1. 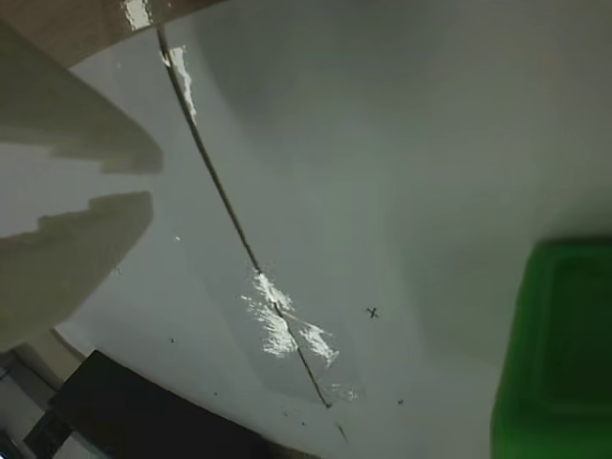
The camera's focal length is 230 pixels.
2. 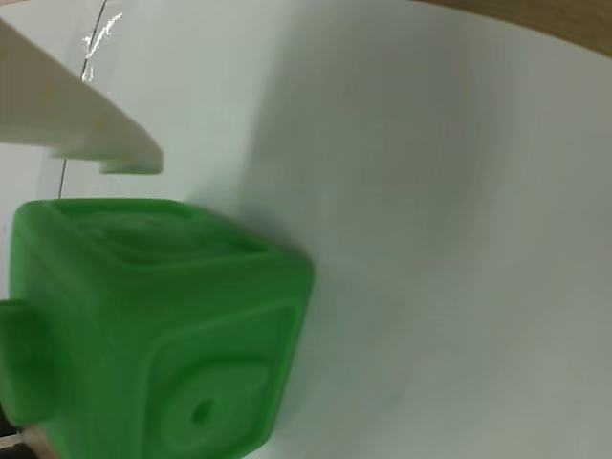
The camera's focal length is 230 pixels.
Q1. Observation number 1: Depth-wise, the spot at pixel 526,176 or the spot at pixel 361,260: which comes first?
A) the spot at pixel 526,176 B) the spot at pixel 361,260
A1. A

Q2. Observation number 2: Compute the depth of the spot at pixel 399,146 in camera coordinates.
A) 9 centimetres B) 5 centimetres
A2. A

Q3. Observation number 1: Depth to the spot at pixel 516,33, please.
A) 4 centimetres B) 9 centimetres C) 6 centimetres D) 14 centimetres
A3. C

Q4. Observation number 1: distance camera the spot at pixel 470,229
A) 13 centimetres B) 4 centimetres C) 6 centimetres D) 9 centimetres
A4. D

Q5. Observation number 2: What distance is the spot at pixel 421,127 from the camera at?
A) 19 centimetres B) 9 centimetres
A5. B

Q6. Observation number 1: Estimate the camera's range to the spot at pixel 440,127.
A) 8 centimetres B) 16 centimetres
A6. A

